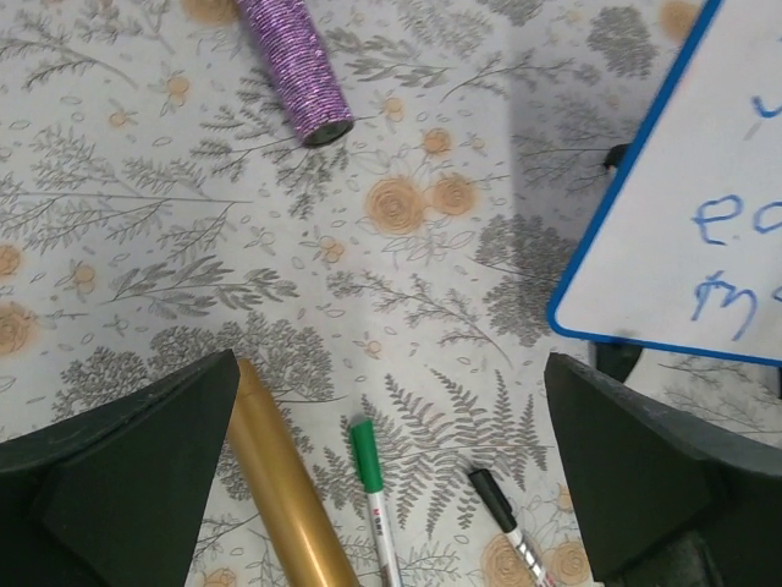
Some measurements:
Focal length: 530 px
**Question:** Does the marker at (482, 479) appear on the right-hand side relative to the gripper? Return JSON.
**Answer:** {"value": true}

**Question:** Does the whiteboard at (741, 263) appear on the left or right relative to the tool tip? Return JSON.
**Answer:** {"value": "right"}

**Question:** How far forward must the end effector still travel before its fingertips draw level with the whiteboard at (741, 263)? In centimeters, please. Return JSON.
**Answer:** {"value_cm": 12.6}

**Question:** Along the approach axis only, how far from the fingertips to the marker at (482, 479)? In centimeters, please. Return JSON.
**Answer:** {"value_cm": 3.9}

